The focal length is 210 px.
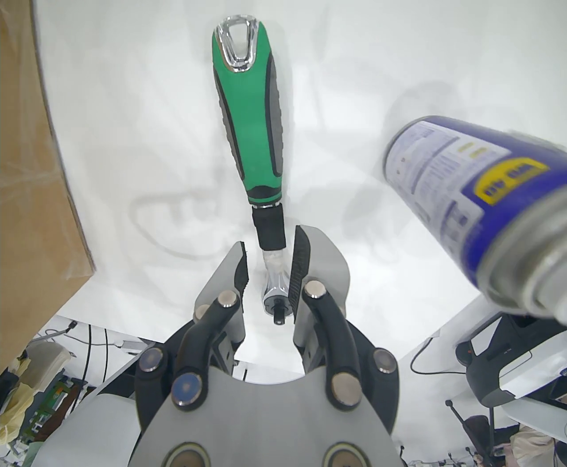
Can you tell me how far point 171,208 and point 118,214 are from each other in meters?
0.05

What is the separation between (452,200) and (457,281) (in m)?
0.15

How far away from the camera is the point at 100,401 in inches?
16.93

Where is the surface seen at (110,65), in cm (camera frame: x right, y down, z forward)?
(-9.6, -9.7, 11.1)

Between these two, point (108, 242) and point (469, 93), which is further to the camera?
point (108, 242)

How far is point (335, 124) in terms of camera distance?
119 millimetres

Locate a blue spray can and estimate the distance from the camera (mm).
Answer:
(460, 176), 68 mm

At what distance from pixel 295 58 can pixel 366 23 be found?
3.6cm

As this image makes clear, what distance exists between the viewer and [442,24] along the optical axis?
0.09 meters

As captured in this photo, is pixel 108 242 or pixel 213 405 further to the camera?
pixel 108 242

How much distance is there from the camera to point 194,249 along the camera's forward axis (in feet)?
0.61

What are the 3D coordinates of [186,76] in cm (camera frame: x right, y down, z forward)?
(-5.1, -8.7, 11.2)

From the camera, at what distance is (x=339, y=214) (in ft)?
0.50

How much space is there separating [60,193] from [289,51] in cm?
19.2

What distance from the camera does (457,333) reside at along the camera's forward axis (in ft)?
3.74

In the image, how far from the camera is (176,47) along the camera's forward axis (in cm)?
10.4

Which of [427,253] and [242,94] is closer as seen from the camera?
[242,94]

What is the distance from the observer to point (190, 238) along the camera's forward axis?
0.592ft
